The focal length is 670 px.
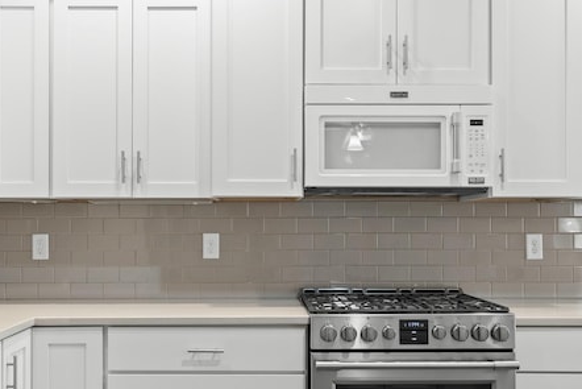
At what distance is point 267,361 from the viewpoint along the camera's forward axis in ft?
8.26

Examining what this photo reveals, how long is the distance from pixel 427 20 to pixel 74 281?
1.97 m

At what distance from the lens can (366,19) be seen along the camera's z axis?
9.16ft

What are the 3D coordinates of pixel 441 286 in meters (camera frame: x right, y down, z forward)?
(0.71, 0.44, 3.18)

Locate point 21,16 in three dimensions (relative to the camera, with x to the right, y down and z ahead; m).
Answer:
(-1.15, -0.76, 2.83)

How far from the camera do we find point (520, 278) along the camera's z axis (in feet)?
10.6

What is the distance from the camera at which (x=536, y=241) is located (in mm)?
3222

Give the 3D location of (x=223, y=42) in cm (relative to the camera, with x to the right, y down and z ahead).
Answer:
(-28, -62, 277)

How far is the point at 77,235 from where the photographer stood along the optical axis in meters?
3.13

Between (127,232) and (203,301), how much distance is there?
19.2 inches

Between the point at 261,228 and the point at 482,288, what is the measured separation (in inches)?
42.9

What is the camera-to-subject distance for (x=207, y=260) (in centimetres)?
315

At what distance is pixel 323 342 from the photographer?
2489 millimetres

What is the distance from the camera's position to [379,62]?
2.79m

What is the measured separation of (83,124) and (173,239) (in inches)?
27.1

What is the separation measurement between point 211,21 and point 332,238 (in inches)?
44.3

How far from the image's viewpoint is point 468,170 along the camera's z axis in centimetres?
277

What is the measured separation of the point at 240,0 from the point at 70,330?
1483 mm
